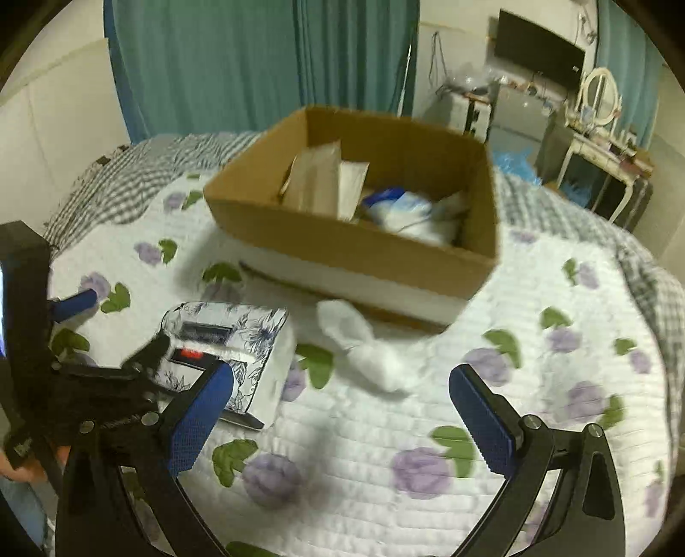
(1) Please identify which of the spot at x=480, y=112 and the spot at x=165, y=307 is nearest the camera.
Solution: The spot at x=165, y=307.
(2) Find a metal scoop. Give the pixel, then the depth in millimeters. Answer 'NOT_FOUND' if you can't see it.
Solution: NOT_FOUND
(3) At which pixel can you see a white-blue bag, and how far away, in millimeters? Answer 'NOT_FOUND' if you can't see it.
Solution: x=407, y=210, 247 mm
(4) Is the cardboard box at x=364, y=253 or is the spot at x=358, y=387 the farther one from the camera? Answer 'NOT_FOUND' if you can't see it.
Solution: The spot at x=358, y=387.
